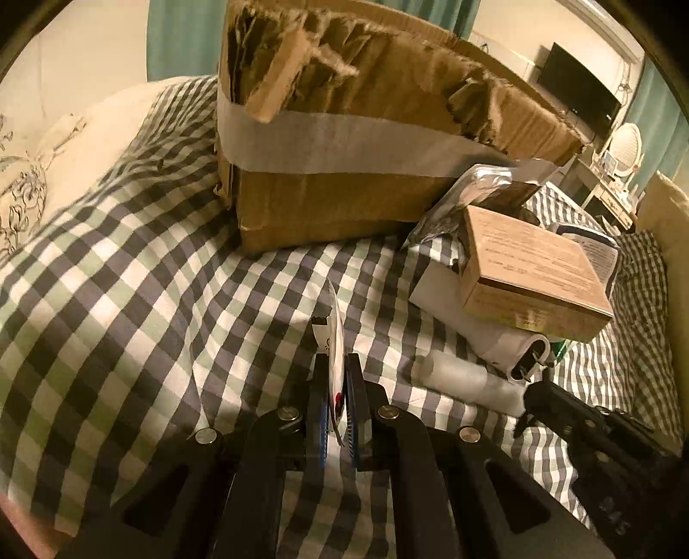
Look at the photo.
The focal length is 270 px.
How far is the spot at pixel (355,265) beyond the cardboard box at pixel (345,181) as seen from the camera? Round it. 7 centimetres.
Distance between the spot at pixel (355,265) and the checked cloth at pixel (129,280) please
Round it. 14 centimetres.
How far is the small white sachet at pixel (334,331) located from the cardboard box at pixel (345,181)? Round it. 7 centimetres.
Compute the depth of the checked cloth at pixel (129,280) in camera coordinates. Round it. 8 centimetres.
